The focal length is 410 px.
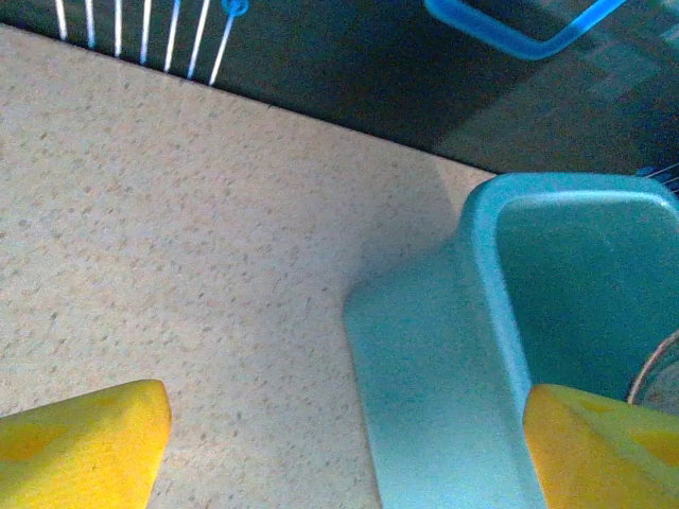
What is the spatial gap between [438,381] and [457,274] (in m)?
0.069

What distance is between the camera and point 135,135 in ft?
1.035

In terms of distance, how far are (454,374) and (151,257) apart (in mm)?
221

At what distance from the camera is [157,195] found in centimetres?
31.1

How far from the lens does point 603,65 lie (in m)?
0.340

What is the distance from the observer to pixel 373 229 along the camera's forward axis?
0.394m

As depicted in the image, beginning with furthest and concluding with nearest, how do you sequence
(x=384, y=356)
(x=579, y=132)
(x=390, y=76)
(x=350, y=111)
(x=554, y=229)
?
(x=579, y=132), (x=350, y=111), (x=390, y=76), (x=554, y=229), (x=384, y=356)

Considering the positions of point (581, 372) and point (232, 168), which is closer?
point (232, 168)

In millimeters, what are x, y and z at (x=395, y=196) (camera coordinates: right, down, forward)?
(56, -58, 418)

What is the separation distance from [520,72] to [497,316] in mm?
258

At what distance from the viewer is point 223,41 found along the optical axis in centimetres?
31.8

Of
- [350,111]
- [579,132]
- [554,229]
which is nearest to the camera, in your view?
[554,229]

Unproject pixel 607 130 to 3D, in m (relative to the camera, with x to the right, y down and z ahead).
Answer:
(0.278, -0.127, 0.424)

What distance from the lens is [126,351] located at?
27.4cm

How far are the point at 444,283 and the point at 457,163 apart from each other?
28.5 cm

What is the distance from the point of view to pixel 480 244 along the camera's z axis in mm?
193

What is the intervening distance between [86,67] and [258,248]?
19.0cm

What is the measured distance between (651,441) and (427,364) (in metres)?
0.185

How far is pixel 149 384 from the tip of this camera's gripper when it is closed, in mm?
42

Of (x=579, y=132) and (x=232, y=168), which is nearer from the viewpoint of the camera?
(x=232, y=168)

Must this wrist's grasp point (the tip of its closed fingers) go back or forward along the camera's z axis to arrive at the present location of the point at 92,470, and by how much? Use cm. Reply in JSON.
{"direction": "back", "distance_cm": 2.5}

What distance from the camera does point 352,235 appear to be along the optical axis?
0.381 m

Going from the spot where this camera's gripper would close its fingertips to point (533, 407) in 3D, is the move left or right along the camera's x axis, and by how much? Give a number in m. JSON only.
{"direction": "right", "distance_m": 0.041}

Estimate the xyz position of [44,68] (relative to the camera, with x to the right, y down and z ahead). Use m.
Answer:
(-0.216, -0.136, 0.299)

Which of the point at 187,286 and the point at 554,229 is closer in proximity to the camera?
the point at 187,286

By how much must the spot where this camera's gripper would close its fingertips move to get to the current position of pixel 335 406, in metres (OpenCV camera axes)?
(-0.004, 0.088, 0.236)

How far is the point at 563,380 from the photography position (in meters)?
0.386
